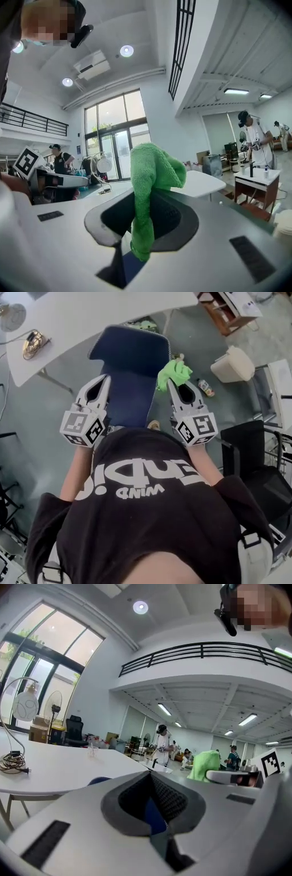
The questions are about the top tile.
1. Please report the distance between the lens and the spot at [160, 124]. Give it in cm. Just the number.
351.0
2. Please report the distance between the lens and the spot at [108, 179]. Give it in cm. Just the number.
385.4
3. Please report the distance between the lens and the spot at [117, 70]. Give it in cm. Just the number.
352.4
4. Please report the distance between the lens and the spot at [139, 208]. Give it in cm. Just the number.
8.2
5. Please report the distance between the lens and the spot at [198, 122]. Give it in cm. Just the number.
330.8
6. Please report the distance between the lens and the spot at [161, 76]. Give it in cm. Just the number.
368.6
